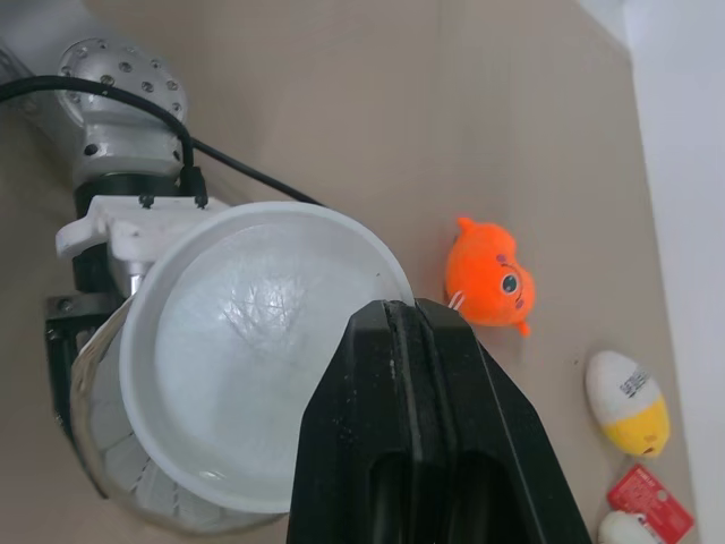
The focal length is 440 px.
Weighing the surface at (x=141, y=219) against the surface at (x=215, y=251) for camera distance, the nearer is the surface at (x=215, y=251).
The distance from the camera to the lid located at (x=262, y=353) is 4.1 inches.
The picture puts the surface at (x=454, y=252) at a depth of 14.0 inches.
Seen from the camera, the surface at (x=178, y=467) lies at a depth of 3.5 inches.
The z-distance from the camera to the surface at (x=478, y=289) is 13.2 inches.
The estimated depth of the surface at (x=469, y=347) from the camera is 2.9 inches.
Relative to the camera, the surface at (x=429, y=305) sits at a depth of 3.7 inches.
